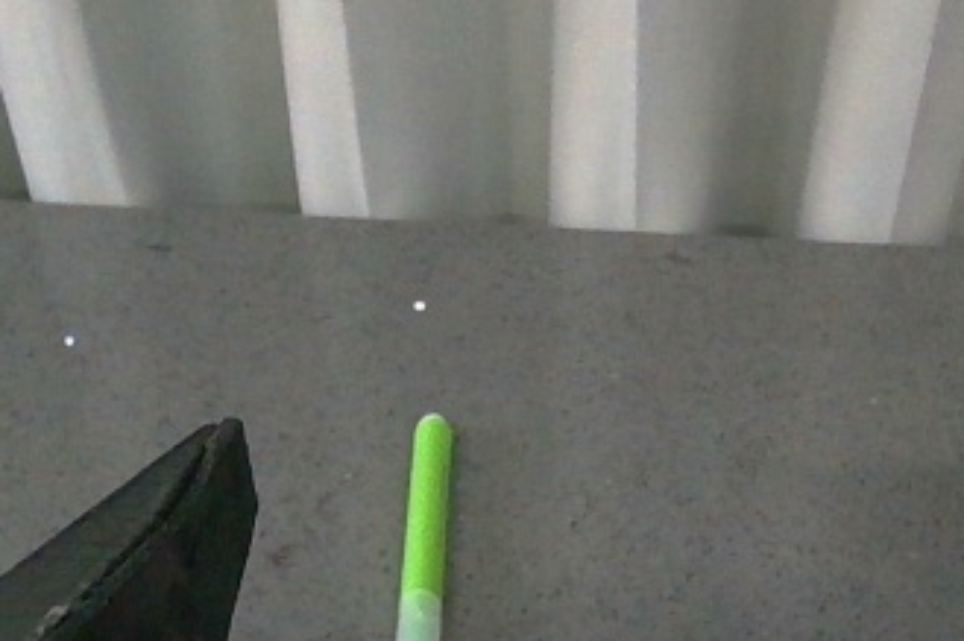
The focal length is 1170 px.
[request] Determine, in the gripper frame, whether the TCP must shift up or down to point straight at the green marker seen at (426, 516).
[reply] down
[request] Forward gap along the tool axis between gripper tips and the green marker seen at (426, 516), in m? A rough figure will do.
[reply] 0.27 m
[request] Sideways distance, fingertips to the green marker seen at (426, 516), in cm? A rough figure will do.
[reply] left 8 cm
